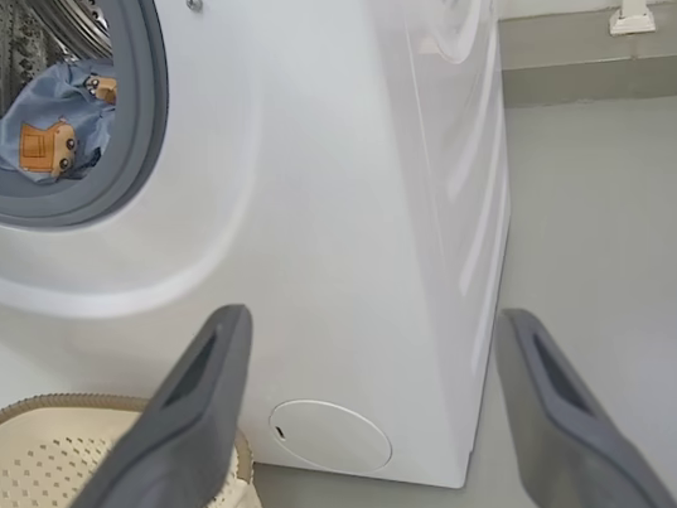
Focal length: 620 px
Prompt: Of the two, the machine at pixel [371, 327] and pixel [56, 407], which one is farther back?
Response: pixel [56, 407]

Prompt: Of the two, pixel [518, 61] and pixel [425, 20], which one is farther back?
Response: pixel [518, 61]

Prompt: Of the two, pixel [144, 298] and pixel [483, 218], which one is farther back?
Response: pixel [483, 218]

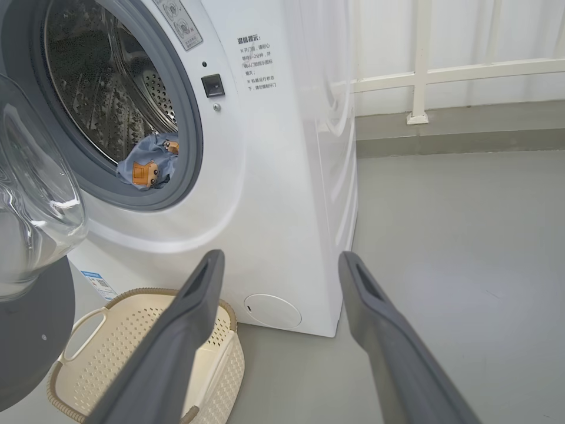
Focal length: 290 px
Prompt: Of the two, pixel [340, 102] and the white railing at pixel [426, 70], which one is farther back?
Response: white railing at pixel [426, 70]

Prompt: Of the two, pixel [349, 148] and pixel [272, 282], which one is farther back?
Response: pixel [349, 148]

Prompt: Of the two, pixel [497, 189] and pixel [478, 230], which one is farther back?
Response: pixel [497, 189]

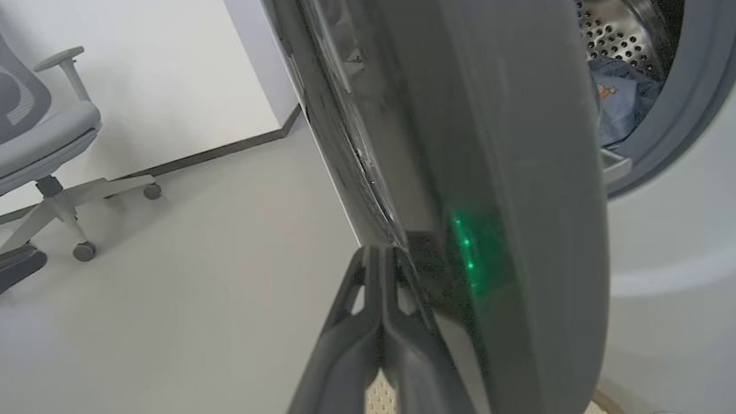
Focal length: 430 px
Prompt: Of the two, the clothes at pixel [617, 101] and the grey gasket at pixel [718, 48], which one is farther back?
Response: clothes

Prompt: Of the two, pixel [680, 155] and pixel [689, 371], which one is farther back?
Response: pixel [689, 371]

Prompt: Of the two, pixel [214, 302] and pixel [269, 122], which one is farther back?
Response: pixel [269, 122]

